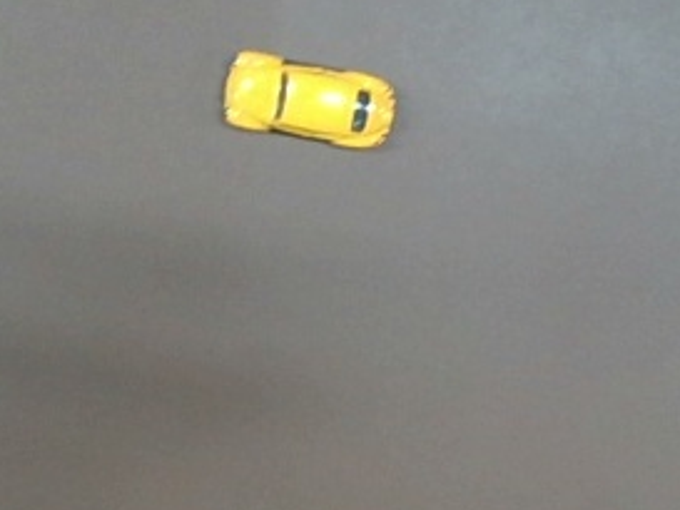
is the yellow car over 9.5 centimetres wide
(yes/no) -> no
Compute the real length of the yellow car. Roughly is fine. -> 10 centimetres
